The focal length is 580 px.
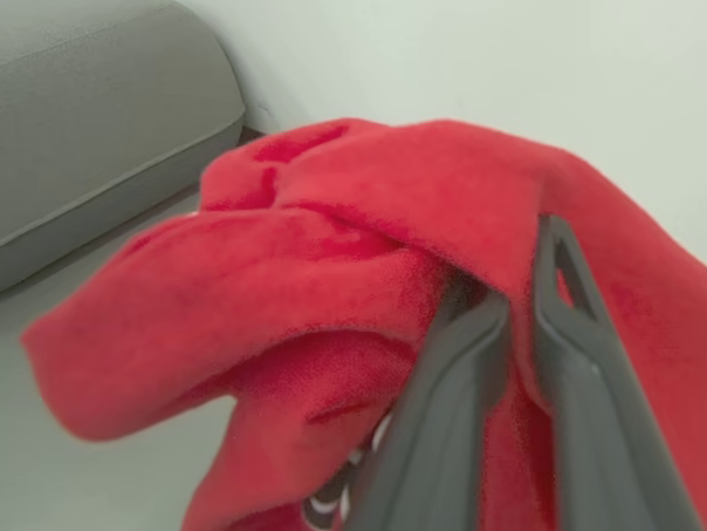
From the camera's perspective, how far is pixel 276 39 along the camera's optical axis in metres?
0.858

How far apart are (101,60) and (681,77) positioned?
62.4 cm

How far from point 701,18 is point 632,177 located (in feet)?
0.625

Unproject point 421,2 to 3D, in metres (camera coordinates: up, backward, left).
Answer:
(0.314, -0.687, -0.080)

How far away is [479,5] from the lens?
2.037 ft

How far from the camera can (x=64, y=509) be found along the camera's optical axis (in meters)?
0.576

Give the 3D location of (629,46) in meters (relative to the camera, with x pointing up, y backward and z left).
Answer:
(0.208, -0.507, -0.259)

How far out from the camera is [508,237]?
91mm

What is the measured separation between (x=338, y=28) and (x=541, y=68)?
346 millimetres

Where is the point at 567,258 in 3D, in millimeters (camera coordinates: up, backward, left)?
(1, -91, -34)

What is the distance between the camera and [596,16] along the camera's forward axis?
516mm

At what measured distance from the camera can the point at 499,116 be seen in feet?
2.269

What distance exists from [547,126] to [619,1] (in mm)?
175

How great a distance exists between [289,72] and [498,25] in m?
0.402

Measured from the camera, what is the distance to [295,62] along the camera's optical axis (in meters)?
0.919

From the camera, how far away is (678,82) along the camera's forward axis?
490 millimetres

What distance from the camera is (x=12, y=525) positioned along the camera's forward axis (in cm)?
58.1
